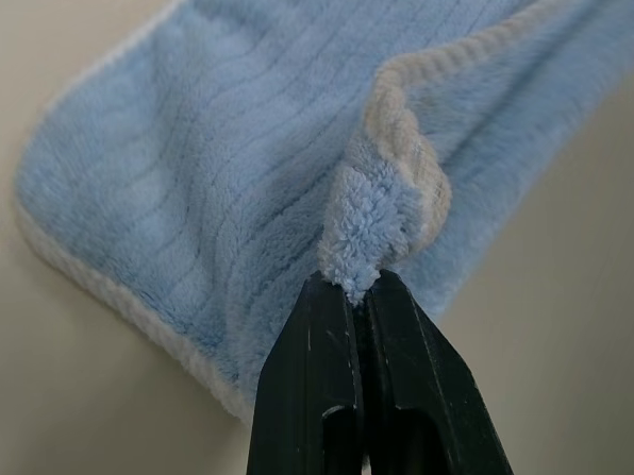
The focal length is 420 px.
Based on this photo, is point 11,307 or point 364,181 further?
point 11,307

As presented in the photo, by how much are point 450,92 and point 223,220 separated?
78 mm

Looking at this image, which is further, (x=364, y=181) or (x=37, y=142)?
(x=37, y=142)

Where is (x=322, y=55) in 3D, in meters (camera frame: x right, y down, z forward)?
(0.002, -0.065, 0.150)

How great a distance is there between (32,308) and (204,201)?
0.064 meters

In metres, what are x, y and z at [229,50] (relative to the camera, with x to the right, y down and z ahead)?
(-0.031, -0.067, 0.149)

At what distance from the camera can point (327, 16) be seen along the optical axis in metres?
0.157

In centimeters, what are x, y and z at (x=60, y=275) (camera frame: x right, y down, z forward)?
(-8.0, 1.2, 12.8)

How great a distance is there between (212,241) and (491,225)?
8.3 cm

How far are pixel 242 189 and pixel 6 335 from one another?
0.085 m

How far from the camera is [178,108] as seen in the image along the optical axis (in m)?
0.138

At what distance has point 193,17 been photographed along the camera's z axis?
0.158 m

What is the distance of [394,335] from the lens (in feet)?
0.224

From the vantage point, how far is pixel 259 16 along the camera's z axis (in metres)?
0.156

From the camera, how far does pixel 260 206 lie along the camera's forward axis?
120 millimetres

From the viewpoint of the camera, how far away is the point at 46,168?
0.136m

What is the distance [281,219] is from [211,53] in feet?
0.242

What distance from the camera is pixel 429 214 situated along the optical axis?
0.275ft

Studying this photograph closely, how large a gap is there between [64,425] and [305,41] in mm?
147

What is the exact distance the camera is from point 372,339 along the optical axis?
6.9cm

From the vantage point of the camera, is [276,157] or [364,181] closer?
[364,181]
